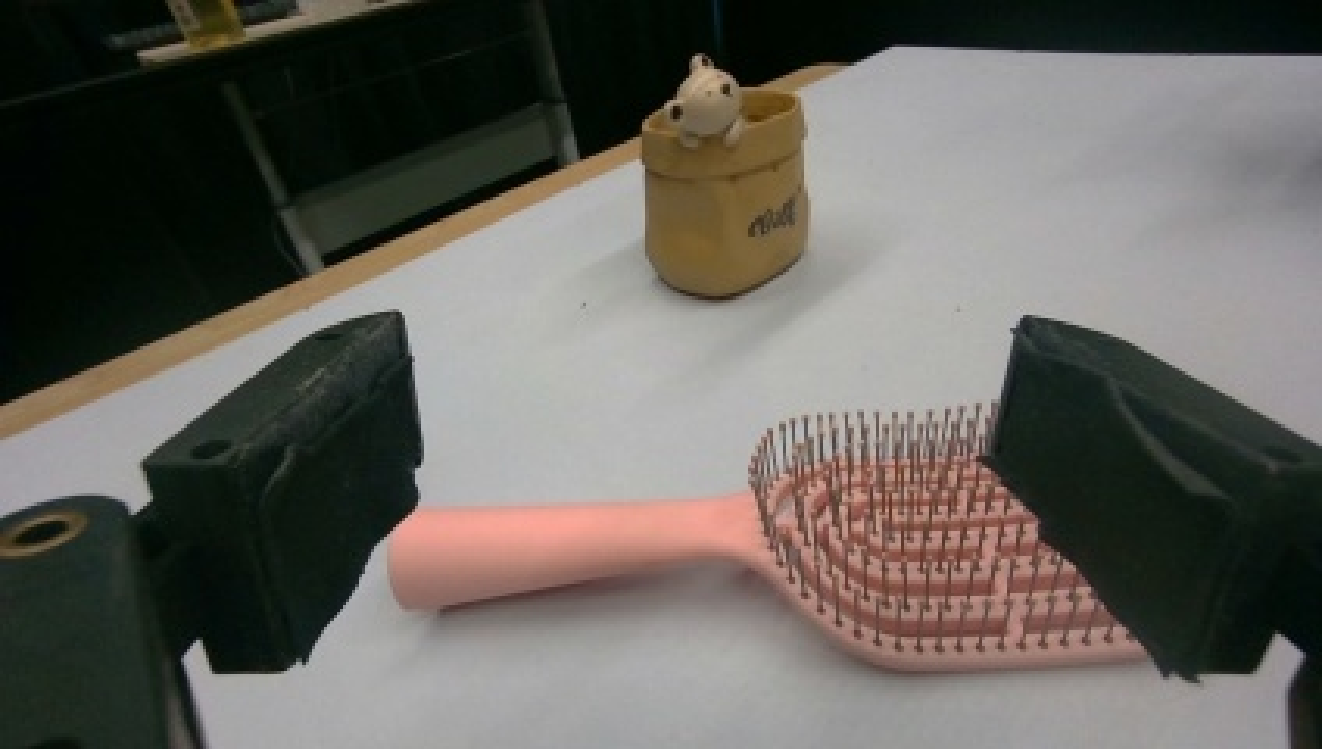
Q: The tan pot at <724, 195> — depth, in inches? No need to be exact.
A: 12
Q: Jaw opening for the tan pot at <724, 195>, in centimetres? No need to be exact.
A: 7
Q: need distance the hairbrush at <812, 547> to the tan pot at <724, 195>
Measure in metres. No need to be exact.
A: 0.17
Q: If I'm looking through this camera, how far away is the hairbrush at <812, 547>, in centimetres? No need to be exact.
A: 18
